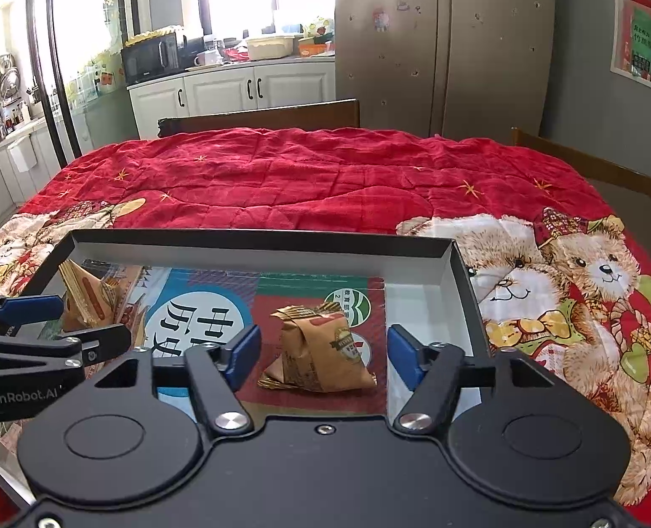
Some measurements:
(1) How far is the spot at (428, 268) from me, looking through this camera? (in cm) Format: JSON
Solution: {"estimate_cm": 20.4}
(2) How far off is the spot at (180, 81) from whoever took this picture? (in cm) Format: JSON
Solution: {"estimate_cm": 146.1}
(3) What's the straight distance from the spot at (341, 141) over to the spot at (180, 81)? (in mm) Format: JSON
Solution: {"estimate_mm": 1631}
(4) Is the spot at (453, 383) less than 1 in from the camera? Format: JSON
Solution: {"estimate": false}
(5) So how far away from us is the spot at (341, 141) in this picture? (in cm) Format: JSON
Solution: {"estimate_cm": 40.8}
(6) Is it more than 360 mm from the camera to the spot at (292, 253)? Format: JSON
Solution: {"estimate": false}
